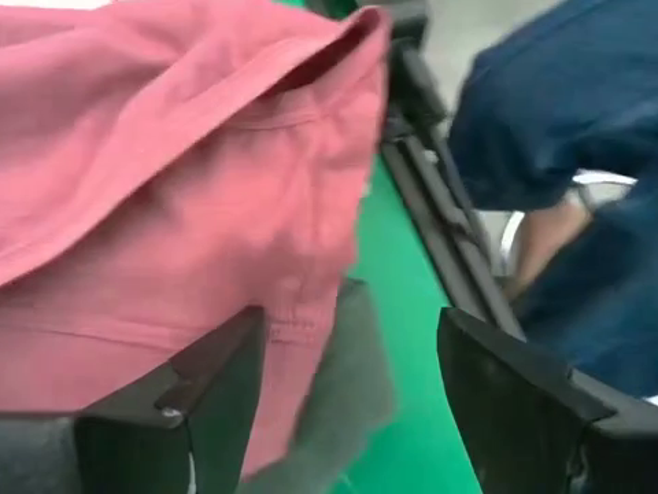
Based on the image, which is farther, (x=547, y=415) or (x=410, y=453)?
(x=410, y=453)

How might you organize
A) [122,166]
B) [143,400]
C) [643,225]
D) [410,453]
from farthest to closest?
[643,225] > [410,453] > [122,166] > [143,400]

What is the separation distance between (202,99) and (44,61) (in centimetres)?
4.0

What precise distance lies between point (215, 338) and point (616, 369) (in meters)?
0.441

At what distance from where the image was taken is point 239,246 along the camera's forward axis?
0.349 feet

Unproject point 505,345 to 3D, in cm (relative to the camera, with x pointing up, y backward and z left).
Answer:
(-1.8, -8.5, -3.3)

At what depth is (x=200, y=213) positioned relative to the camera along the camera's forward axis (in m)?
0.106

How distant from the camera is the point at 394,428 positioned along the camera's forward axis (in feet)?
0.537

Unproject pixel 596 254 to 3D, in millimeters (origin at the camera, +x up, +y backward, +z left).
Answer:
(-7, -414, -240)

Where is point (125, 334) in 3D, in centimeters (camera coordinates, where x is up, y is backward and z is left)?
(-2.1, -10.5, 5.0)

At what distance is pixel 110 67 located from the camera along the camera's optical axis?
10.7cm

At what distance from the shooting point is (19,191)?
0.336 feet

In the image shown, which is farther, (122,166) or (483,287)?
(483,287)

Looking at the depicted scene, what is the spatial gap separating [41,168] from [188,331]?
0.055m

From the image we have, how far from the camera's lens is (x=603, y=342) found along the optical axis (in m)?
0.393

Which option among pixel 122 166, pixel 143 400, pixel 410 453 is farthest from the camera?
pixel 410 453

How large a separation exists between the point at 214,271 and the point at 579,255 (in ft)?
1.380

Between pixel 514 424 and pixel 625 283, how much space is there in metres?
0.369

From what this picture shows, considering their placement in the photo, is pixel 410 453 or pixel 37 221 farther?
pixel 410 453

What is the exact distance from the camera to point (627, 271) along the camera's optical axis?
1.244ft

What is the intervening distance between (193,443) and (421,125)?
0.164 m

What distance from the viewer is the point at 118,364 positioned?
4.14 inches

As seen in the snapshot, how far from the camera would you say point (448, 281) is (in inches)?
7.39
